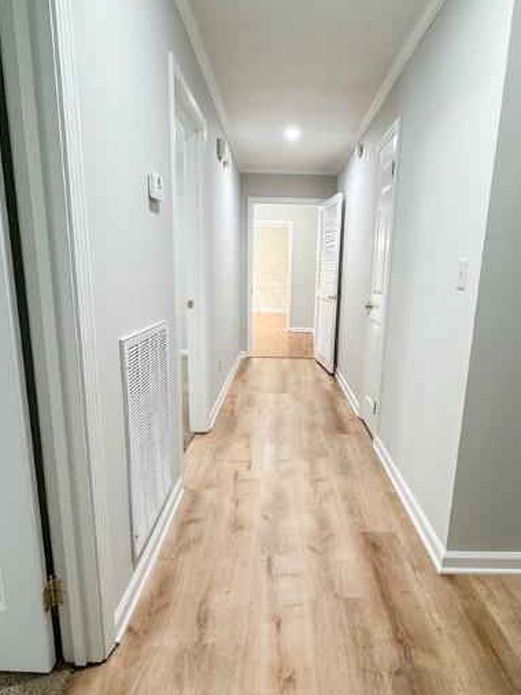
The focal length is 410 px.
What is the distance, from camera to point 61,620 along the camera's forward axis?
1217mm

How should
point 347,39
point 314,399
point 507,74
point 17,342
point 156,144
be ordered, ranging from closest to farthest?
point 17,342
point 507,74
point 156,144
point 347,39
point 314,399

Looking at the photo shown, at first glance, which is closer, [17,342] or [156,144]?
[17,342]

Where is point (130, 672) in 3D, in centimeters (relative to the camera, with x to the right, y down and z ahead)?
(-38, 97, 121)

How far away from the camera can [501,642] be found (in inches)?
50.9

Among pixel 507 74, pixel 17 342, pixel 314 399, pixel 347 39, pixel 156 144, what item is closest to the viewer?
pixel 17 342

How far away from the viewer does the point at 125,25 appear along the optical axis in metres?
1.37

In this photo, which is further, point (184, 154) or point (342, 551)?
point (184, 154)

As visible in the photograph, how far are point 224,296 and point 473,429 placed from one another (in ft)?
9.04

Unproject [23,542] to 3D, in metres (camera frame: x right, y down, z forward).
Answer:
(-0.64, 0.53, 1.14)

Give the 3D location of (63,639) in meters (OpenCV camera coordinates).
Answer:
(-0.58, 0.87, 1.23)

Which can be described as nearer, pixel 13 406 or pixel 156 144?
pixel 13 406

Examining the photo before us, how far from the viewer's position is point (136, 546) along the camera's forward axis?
4.87ft

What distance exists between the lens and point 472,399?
4.96 ft

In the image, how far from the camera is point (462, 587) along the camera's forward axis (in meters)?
1.54

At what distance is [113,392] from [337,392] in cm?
309

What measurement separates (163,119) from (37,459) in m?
1.45

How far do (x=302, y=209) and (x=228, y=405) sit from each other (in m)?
4.92

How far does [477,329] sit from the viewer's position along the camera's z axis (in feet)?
4.82

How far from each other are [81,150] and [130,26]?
0.67 m

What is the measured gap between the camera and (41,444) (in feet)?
3.69

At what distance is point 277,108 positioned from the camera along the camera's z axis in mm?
3352

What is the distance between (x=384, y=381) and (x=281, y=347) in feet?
12.0
